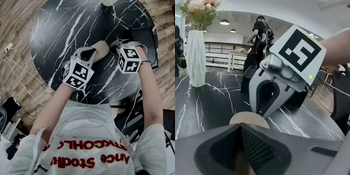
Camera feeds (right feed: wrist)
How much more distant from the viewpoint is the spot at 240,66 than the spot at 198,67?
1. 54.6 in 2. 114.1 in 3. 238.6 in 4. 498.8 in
2
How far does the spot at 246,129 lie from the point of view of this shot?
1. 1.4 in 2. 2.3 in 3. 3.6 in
3
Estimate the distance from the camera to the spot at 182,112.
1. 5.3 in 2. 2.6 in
1
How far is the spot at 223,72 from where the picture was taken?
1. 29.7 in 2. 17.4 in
2
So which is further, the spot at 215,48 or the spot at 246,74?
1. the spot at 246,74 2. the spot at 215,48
2
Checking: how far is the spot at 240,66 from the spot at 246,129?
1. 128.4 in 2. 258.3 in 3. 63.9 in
1
